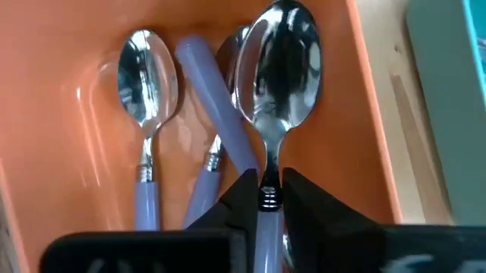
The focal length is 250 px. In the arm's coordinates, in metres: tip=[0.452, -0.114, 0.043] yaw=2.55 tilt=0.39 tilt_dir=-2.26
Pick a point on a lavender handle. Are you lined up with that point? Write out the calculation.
Lavender handle: pixel (269, 241)
Going straight down, the gripper lands at: (271, 179)
Gap right in the image ≈ -0.001 m
Gap up in the image ≈ -0.027 m
Image right, in the arm's axes = (cos(yaw), sin(yaw)) = (cos(2.55), sin(2.55)) = (-0.830, 0.558)
Image up, in the arm's axes = (-sin(yaw), cos(yaw)) = (-0.558, -0.830)
Move = gap right · image right + gap up · image up = -0.001 · (-0.830, 0.558) + (-0.027) · (-0.558, -0.830) = (0.016, 0.022) m
Target = tip + move = (0.452, -0.114) + (0.016, 0.022) = (0.468, -0.092) m
Length of the move = √(0.016² + 0.022²) = 0.027 m
Lined up (within 0.02 m)? 0.027 ≥ 0.02, so no
